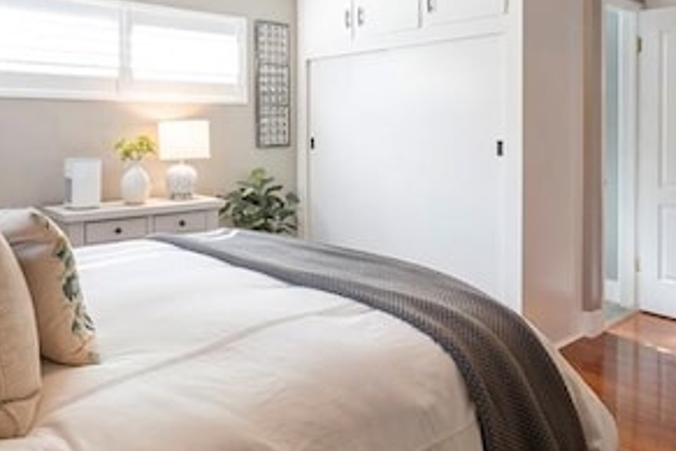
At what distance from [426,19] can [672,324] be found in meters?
2.55

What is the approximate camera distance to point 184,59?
405cm

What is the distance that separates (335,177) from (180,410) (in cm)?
356

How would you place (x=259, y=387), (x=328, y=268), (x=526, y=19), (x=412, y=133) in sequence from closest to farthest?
(x=259, y=387)
(x=328, y=268)
(x=526, y=19)
(x=412, y=133)

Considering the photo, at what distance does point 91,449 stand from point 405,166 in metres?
3.35

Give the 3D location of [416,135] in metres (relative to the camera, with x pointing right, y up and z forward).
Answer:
(0.49, 0.60, 4.07)

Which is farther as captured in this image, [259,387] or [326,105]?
[326,105]

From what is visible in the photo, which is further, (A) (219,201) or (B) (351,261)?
(A) (219,201)

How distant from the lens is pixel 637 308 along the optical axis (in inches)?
185

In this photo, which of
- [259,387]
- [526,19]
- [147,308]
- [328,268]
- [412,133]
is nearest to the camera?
[259,387]

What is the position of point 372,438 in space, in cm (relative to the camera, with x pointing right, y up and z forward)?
(6, -40, 132)

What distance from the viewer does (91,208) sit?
11.3ft

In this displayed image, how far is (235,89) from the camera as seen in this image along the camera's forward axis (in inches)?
172

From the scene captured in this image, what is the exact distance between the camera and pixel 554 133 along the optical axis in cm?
370

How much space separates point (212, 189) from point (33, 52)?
1496mm

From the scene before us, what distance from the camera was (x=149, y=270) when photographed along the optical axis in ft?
6.73

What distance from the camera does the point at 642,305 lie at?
466 centimetres

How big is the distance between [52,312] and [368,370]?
26.5 inches

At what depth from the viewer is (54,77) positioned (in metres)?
3.46

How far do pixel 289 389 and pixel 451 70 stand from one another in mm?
2915

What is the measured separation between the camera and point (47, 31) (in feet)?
11.1

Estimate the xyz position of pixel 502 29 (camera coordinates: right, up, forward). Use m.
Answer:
(0.91, 1.11, 3.48)
